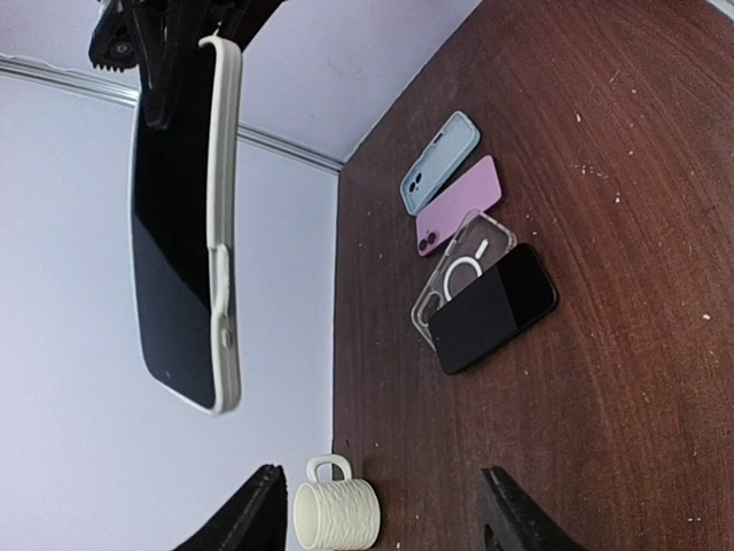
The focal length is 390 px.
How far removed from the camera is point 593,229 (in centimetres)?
28.6

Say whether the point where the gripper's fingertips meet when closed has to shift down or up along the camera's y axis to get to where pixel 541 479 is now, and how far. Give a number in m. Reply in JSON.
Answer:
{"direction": "down", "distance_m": 0.103}

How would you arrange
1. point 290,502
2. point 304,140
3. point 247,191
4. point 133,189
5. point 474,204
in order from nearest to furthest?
point 133,189 < point 474,204 < point 290,502 < point 247,191 < point 304,140

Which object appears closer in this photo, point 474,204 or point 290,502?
point 474,204

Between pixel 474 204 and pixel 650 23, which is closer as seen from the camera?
pixel 650 23

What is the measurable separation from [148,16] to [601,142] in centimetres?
34.6

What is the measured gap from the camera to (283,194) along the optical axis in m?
0.81

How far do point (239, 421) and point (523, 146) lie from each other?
55.3 centimetres

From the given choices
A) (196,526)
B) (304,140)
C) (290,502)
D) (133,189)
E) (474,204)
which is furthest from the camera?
(304,140)

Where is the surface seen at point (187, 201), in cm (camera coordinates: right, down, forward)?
(-7.0, -3.2, 12.9)

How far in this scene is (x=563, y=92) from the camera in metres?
0.34

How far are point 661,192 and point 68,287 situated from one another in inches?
30.15

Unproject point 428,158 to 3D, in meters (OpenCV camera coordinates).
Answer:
(0.074, -0.185, 0.533)

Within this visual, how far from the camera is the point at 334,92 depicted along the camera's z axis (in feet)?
2.45

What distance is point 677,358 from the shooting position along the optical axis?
7.97 inches

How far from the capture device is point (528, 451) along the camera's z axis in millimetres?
289

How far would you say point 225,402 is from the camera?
137 millimetres

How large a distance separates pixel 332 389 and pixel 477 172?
0.44 meters

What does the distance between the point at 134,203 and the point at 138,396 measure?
1.527 feet

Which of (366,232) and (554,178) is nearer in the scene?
(554,178)

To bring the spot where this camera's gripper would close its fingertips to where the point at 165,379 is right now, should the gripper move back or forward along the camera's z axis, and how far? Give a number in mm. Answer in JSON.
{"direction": "forward", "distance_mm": 67}

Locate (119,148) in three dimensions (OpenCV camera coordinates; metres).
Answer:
(-0.526, -0.283, 0.636)

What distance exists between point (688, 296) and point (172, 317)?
0.30 meters

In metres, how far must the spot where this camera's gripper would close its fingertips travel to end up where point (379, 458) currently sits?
0.41

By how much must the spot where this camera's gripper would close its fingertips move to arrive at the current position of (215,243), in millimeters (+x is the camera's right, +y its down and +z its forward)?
(-57, -68, 32)

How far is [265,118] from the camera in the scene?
798 mm

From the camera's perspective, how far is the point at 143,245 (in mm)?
153
